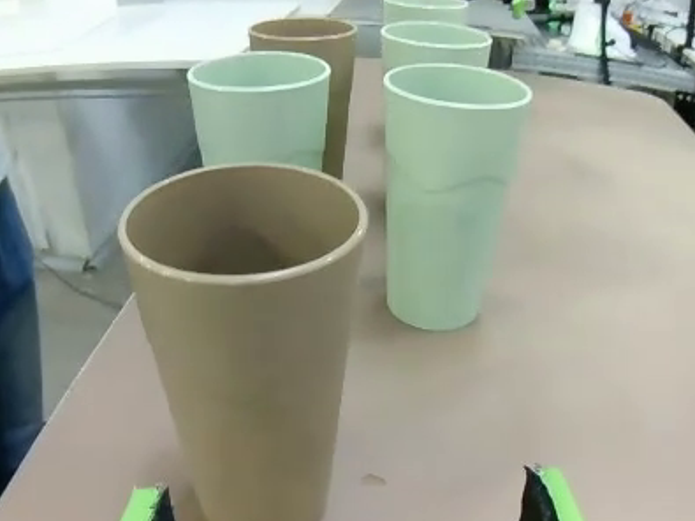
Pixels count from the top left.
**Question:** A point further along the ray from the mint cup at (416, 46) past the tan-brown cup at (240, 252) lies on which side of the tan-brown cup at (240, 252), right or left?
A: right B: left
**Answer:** B: left

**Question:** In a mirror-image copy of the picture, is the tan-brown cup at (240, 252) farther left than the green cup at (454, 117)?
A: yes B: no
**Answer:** B: no

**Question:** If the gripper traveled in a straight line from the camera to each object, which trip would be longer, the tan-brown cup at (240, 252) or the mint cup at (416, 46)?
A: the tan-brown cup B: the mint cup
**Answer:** B: the mint cup

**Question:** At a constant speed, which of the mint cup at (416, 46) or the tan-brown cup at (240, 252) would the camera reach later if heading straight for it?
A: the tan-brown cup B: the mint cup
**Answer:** B: the mint cup

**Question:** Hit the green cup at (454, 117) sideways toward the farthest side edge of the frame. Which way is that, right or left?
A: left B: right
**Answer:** A: left

